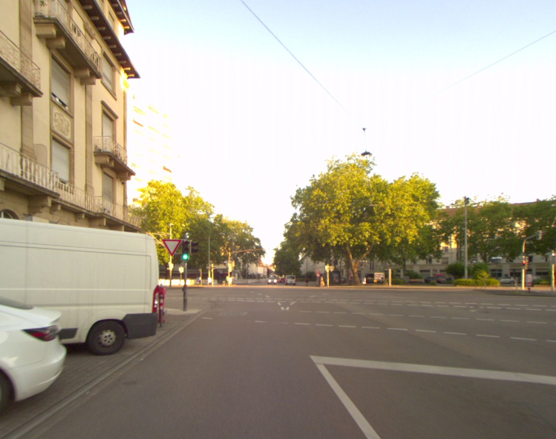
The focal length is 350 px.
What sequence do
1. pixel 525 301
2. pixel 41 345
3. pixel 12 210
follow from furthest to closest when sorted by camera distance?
pixel 525 301, pixel 12 210, pixel 41 345

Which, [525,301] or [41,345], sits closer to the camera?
[41,345]

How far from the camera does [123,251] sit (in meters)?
6.43

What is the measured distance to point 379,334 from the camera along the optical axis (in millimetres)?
9522

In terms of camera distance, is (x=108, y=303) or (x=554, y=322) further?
(x=554, y=322)

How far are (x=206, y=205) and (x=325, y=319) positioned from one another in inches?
2489

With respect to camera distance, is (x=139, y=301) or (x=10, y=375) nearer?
(x=10, y=375)

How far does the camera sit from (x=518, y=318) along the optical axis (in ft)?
43.9

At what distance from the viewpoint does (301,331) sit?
10.0m

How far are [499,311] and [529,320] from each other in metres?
2.77

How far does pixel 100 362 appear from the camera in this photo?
19.2 feet

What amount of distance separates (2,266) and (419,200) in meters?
52.4

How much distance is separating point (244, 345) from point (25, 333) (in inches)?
205

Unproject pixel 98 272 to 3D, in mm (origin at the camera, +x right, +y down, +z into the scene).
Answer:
(-3257, 951, 6049)

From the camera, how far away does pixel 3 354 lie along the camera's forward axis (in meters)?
3.17

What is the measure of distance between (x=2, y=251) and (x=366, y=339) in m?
7.93

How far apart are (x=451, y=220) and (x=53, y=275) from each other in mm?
77811

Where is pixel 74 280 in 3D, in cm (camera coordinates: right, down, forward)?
(-357, 104, 575)

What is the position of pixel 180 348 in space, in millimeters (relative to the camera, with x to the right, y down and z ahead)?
(-2260, 2974, 7550)

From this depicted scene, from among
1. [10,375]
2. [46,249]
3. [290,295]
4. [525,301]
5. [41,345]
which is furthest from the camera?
[290,295]

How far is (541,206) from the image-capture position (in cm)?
7112

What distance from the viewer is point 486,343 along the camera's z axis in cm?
847

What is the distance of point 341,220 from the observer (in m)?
59.7
